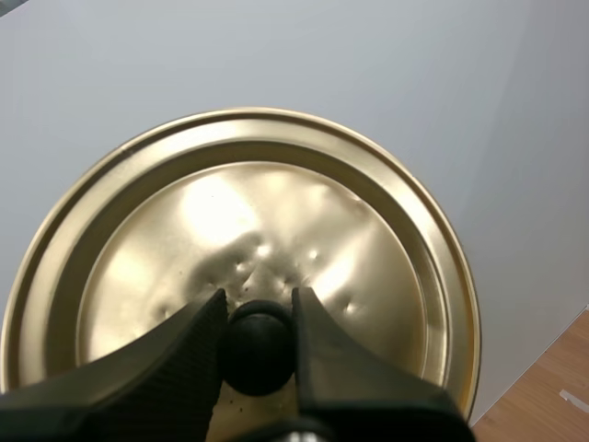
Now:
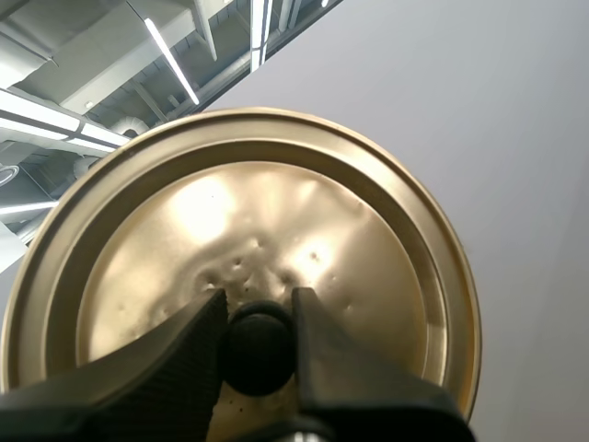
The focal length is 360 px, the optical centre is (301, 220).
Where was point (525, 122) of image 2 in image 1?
[440, 68]
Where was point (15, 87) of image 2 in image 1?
out of view
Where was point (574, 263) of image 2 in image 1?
[476, 222]
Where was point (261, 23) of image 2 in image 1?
out of view
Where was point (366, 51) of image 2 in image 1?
out of view
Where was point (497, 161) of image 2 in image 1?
[411, 109]
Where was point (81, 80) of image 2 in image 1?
out of view
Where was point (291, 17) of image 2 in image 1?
out of view
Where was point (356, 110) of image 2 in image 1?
[254, 30]
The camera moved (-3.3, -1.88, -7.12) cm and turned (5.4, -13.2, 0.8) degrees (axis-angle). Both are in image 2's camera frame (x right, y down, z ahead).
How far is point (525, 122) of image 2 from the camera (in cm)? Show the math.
In image 1: (440, 68)
Lens distortion: small
Corrected for the turn = (440, 68) rotated by (-5.4, 13.2, -0.8) degrees = (537, 88)
Parallax in y = 88 - 122 = -34 px
Pixels from centre = 88 - 220 = -132 px
Depth = (focal length * move down - pixels from centre * move ahead) / parallax = (360 * (-1.88) - (-132) * (-7.12)) / (-34) = (-676.8 - 939.84) / (-34) = -1616.64 / (-34) = 47.5 cm
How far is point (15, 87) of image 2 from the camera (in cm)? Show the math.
In image 1: out of view, so can't triangulate
Depth by eye: about 203.7 cm
